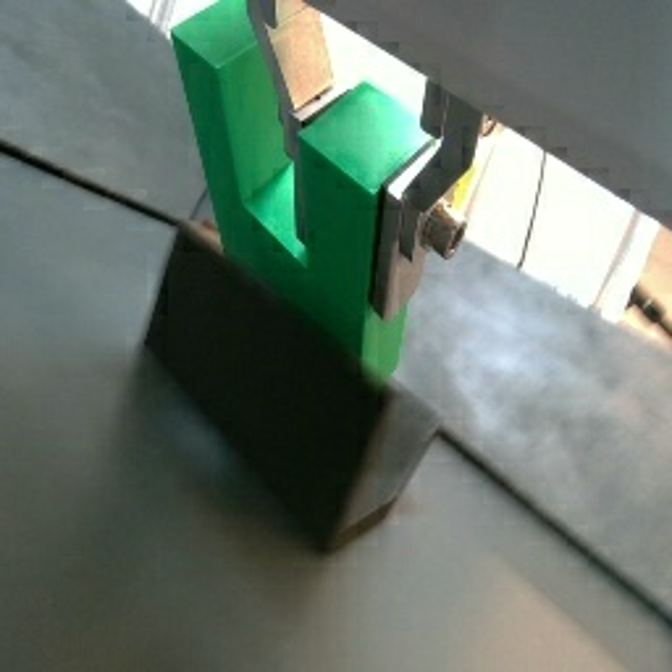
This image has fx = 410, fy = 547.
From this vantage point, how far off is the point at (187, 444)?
I'd say 5.9in.
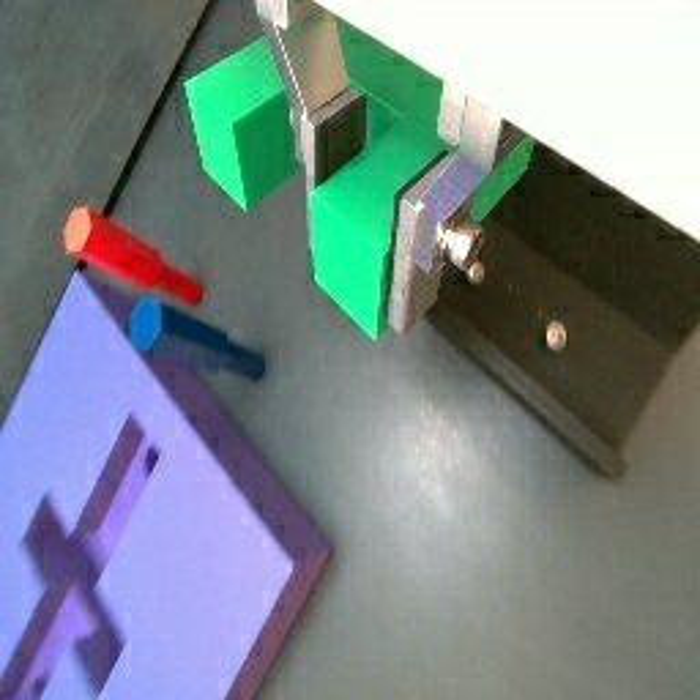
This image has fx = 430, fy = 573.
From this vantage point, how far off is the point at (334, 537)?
I'd say 10.4in.
